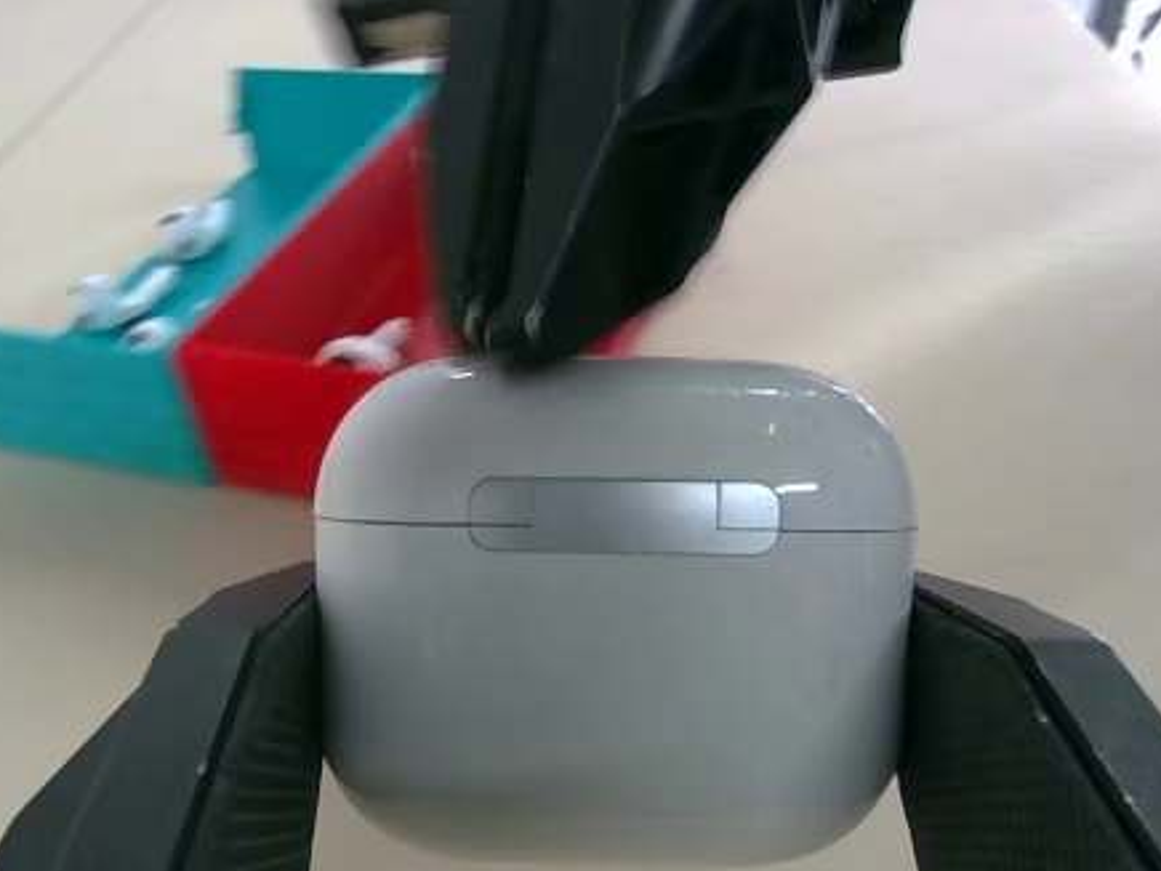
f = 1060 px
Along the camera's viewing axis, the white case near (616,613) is 0.087 m out.
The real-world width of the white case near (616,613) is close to 0.050 m.
